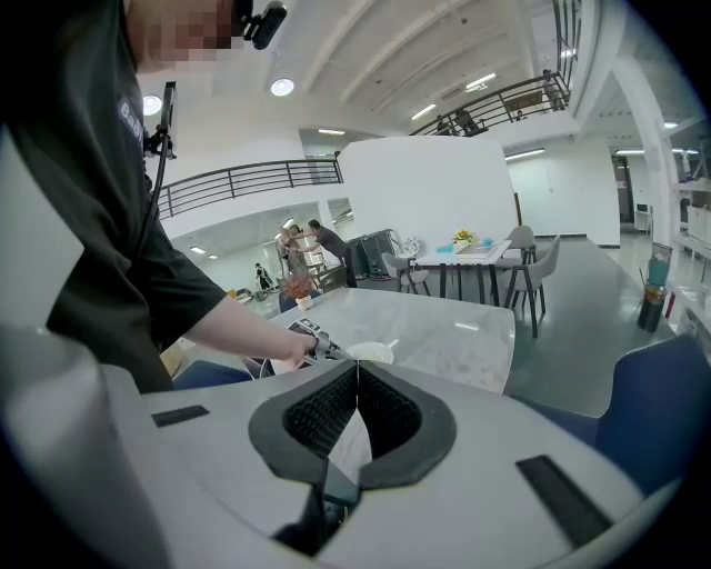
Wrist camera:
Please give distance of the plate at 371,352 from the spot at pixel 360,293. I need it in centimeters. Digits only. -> 59
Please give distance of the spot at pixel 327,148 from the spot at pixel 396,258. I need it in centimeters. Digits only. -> 531
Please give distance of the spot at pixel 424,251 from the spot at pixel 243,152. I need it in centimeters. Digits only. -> 487
